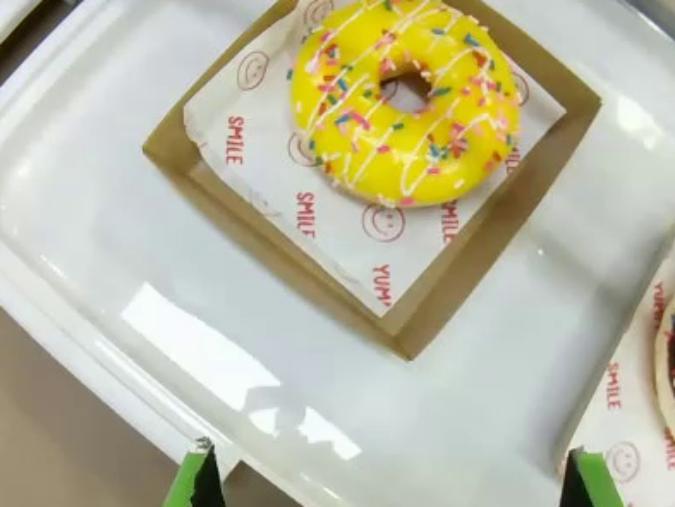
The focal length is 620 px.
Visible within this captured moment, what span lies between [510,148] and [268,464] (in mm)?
156

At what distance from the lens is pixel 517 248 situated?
0.851ft

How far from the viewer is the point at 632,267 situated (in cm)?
26.1

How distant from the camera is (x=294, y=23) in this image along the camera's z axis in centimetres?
25.4

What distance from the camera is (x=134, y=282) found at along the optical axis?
242 mm

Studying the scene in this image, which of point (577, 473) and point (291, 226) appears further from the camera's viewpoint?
point (291, 226)

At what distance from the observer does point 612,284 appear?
0.849ft

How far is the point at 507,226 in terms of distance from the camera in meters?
0.237

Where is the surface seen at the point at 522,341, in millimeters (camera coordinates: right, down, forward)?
(77, 36, 250)

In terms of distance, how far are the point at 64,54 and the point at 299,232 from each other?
0.131m

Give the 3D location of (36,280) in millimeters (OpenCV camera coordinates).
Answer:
(-118, 9, 225)

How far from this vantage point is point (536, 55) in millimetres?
253

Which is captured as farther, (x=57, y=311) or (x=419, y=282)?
(x=419, y=282)

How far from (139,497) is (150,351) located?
2.41 inches

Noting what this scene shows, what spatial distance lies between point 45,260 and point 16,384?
0.055 m

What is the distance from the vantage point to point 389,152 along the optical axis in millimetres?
229

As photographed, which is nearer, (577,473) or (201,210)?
(577,473)

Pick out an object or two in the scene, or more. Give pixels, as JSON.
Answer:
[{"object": "yellow sprinkled donut", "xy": [406, 98]}]
